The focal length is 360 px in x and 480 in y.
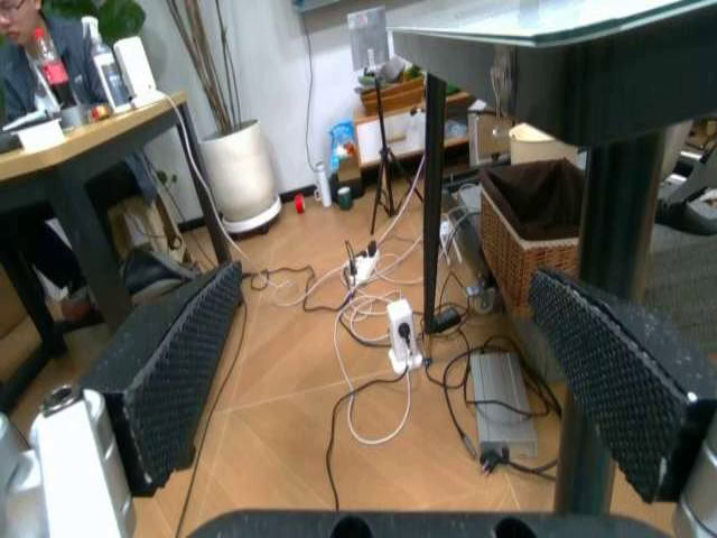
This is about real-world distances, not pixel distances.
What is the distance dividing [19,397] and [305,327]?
4.129ft

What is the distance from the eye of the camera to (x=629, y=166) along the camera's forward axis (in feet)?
0.80

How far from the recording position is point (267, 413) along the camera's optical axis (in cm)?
117.5

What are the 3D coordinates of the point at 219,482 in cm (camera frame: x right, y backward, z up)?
(-39.9, -102.0, -45.8)

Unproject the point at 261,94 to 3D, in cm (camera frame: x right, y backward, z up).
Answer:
(-65.5, -241.7, 86.3)

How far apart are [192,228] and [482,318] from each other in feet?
7.20

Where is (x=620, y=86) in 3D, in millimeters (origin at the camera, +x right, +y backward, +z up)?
(130, -181, 67)

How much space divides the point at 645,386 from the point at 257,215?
90.26 inches

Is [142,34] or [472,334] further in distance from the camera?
[142,34]

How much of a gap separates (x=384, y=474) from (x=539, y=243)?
0.60 metres

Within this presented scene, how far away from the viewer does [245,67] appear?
92.79 inches

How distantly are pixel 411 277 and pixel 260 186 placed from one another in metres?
1.13

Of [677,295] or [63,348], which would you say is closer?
[677,295]

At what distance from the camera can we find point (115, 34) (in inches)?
78.01

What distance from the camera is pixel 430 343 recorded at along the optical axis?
1159 millimetres

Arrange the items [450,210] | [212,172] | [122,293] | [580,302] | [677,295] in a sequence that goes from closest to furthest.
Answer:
[580,302] → [122,293] → [677,295] → [450,210] → [212,172]

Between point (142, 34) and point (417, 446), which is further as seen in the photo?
point (142, 34)

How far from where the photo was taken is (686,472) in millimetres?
76

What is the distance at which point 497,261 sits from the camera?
114.7cm

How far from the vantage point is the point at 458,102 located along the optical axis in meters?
2.21

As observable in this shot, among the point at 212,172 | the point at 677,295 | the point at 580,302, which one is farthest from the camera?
the point at 212,172

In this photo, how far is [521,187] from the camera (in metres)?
1.28

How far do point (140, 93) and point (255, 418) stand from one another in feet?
3.02
